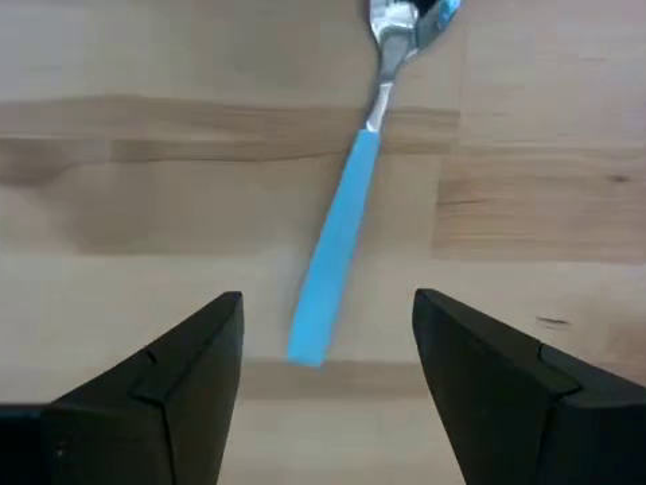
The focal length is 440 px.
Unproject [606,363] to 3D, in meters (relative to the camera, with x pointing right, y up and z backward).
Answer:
(0.117, -0.050, -0.189)

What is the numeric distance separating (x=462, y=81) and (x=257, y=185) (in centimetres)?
8.1

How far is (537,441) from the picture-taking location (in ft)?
0.23

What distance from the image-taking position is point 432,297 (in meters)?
0.11

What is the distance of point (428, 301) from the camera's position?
112 mm

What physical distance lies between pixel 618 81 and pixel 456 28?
2.39 inches

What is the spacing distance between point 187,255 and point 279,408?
0.08 m

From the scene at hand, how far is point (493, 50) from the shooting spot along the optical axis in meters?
0.15

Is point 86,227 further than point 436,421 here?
No

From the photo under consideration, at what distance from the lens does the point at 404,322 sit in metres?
0.18

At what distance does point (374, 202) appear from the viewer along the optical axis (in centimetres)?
16.5

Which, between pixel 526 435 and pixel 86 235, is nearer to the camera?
pixel 526 435

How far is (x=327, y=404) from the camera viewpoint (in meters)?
0.19

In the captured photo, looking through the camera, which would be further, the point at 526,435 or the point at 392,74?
the point at 392,74

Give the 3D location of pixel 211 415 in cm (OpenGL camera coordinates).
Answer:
(-2.0, -3.1, -7.8)

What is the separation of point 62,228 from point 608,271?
0.697 feet

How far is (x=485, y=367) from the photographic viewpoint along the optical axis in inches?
3.27
